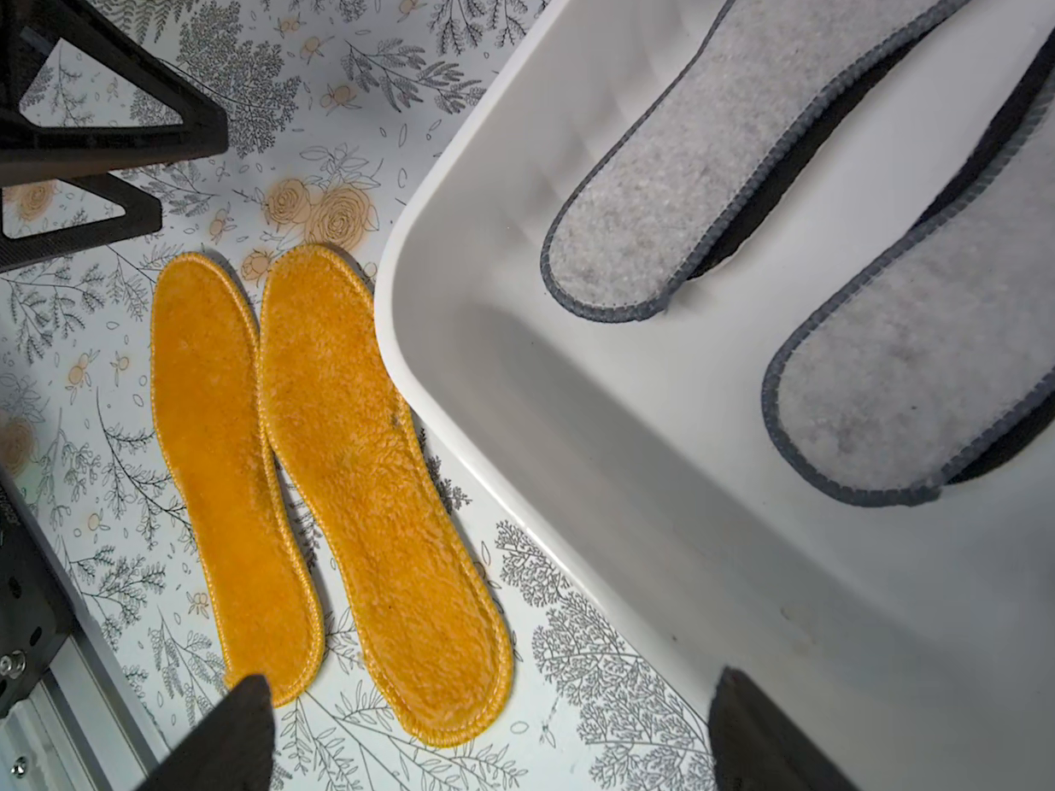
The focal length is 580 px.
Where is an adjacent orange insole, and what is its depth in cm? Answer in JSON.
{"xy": [436, 642], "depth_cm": 23.9}
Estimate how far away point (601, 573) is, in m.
0.17
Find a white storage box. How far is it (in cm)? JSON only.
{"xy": [1028, 646], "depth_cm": 17.7}
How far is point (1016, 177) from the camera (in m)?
0.19
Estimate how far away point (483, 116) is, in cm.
20.8
